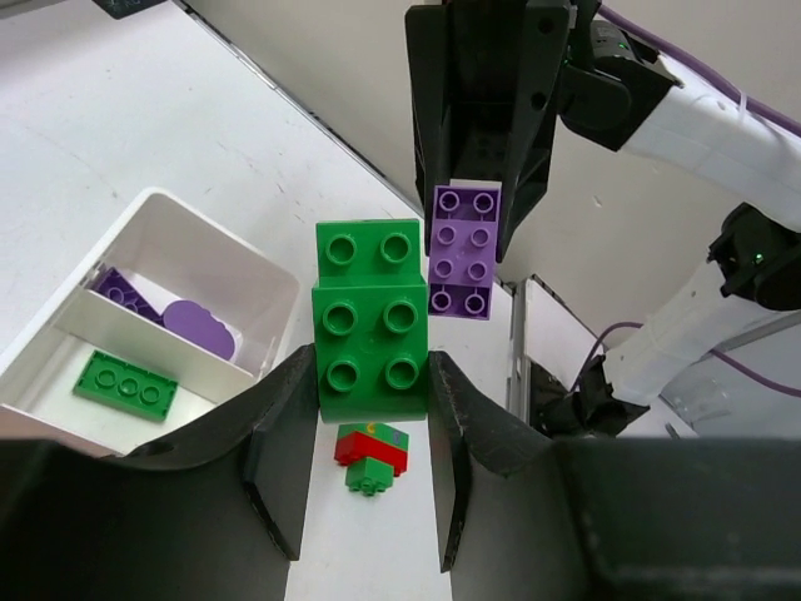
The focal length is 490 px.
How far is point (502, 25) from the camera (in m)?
0.24
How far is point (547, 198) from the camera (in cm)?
81.0
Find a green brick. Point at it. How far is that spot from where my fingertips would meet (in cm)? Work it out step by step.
Where the fingertips would meet: pixel (373, 360), depth ≈ 14.9 cm
Green brick: pixel (369, 319), depth ≈ 14.4 cm
Ahead = object depth - fingertip depth = 14.4 - 14.9 = -0.5 cm
Right of the fingertips ≈ -0.1 cm
Down from the fingertips ≈ -1.2 cm
Distance = √(ahead² + right² + down²) = √((-0.5)² + (-0.1)² + (-1.2)²) = 1.3 cm
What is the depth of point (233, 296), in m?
0.43
